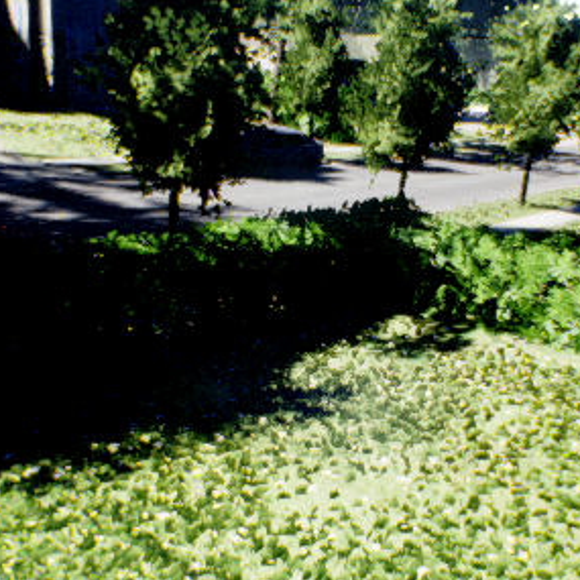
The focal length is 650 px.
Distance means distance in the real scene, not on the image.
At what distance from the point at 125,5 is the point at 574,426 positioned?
929cm

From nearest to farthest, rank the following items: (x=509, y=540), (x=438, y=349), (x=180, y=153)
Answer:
(x=509, y=540), (x=438, y=349), (x=180, y=153)

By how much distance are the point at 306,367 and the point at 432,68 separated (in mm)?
9866

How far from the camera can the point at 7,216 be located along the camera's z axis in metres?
16.6

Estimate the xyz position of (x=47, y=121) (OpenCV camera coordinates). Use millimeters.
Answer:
(-11209, -7918, 31213)

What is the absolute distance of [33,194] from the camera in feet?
62.6

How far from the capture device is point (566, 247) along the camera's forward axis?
1024cm

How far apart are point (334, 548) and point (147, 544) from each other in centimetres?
149

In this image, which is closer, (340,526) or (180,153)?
(340,526)

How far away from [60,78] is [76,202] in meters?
17.2

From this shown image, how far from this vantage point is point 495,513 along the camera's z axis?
563 cm

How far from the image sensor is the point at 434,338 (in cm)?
1030

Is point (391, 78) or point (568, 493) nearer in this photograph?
point (568, 493)

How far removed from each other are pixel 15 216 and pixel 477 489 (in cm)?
1415

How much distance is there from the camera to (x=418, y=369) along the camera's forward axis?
8976 millimetres

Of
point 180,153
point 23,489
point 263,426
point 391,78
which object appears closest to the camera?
point 23,489

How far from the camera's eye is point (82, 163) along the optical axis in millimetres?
24024

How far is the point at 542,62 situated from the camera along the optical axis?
2110cm

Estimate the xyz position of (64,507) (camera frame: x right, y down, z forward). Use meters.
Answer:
(-2.02, 1.96, 6.04)

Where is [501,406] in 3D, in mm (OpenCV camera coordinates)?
(2616, 1419, 7847)

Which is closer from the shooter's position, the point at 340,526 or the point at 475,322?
the point at 340,526

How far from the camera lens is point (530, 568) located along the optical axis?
4.99 meters

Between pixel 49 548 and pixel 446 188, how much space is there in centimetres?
2356
